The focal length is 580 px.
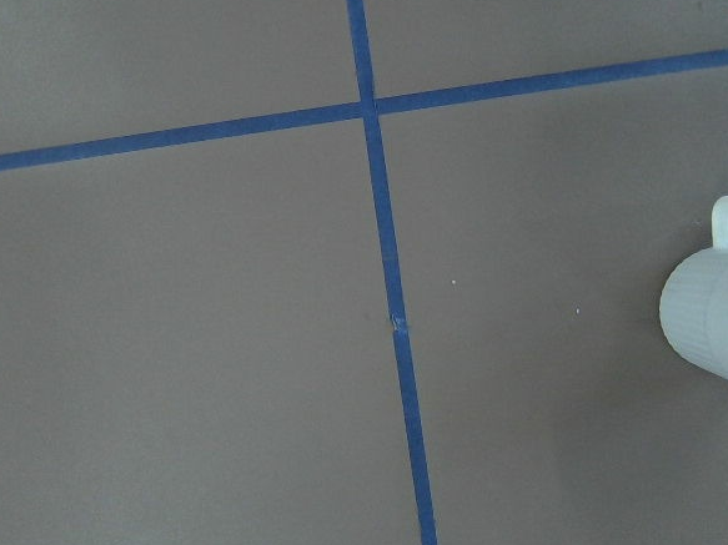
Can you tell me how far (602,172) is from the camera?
1.180 feet

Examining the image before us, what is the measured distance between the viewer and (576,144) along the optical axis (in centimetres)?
35.9

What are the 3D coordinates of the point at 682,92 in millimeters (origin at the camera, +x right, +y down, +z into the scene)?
(194, -110, 356)

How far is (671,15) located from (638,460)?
10.88 inches

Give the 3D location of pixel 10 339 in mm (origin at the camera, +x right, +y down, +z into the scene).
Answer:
(-225, 43, 367)

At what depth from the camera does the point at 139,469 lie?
1.211ft

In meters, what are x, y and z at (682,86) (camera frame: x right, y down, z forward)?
(0.194, -0.114, 0.356)

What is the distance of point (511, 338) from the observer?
0.365 meters

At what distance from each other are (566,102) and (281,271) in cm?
20.4

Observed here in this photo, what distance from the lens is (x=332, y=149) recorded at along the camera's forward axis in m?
0.360

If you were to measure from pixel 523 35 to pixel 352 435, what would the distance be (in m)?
0.270

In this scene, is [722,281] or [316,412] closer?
[722,281]

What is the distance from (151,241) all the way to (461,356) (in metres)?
0.207

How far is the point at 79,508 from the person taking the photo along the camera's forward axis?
371 mm

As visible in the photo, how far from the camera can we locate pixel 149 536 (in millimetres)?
371

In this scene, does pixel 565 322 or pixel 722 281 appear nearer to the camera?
pixel 722 281

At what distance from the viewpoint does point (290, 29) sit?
35.8 cm

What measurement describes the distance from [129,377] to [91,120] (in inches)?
6.39

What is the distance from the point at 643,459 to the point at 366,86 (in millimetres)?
292

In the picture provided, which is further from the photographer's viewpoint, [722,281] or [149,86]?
[149,86]

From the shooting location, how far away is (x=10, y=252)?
0.365 m
